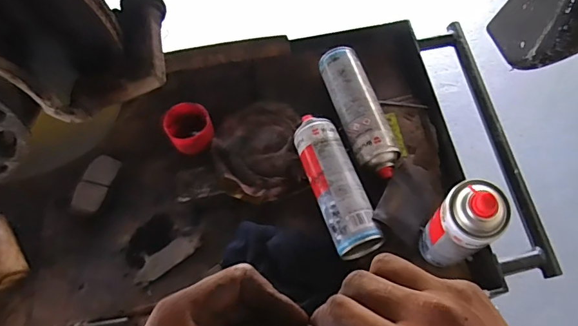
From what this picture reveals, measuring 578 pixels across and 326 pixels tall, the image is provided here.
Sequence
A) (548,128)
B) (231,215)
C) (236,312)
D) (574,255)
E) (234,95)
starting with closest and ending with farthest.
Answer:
(236,312) → (231,215) → (234,95) → (574,255) → (548,128)

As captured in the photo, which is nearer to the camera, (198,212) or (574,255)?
(198,212)

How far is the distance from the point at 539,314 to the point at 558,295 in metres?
0.075

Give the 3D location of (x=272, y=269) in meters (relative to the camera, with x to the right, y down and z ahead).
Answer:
(-0.019, 0.137, 0.580)

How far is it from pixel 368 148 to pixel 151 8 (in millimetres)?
378

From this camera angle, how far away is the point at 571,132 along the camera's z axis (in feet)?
4.441

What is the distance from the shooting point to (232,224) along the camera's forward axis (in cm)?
63.5

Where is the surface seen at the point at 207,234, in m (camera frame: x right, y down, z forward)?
(-0.111, 0.098, 0.637)

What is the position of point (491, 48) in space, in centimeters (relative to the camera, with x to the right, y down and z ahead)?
(71.8, -40.4, 145.3)

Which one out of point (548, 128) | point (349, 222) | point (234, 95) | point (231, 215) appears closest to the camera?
point (349, 222)

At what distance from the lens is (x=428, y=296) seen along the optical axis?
0.224 meters

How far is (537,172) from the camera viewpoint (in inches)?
51.28

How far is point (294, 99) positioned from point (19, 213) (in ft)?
1.417

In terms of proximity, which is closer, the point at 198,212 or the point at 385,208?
the point at 385,208

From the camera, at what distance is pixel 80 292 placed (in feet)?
2.094

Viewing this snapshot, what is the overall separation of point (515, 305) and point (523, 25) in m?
1.224

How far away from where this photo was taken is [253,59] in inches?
28.28

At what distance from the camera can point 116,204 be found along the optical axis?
2.213 feet

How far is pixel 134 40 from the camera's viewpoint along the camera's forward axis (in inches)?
10.85

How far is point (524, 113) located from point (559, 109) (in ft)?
0.391

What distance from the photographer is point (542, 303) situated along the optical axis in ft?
3.832

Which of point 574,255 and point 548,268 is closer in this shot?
point 548,268

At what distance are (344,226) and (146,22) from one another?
1.161 ft
